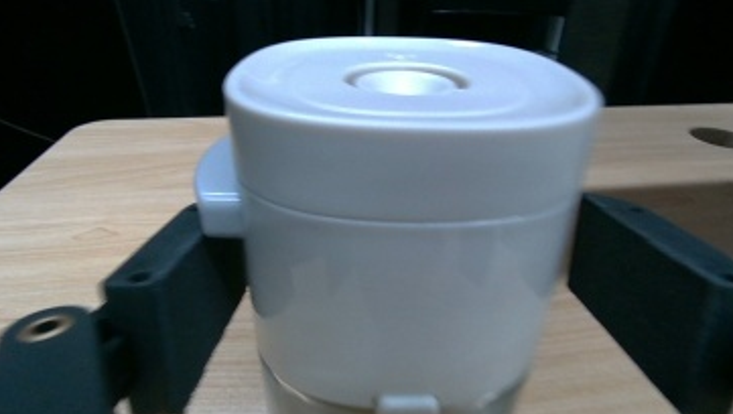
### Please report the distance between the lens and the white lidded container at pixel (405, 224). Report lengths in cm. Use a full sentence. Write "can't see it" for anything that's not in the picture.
The camera is separated from the white lidded container at pixel (405, 224) by 6.7 cm.

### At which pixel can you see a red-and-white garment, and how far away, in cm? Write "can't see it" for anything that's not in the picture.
can't see it

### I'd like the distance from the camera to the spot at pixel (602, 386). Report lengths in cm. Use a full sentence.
Seen from the camera, the spot at pixel (602, 386) lies at a depth of 19.0 cm.

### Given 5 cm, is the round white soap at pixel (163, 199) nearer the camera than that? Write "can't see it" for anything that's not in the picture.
can't see it

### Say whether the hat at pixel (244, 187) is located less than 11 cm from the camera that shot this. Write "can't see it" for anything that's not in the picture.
can't see it

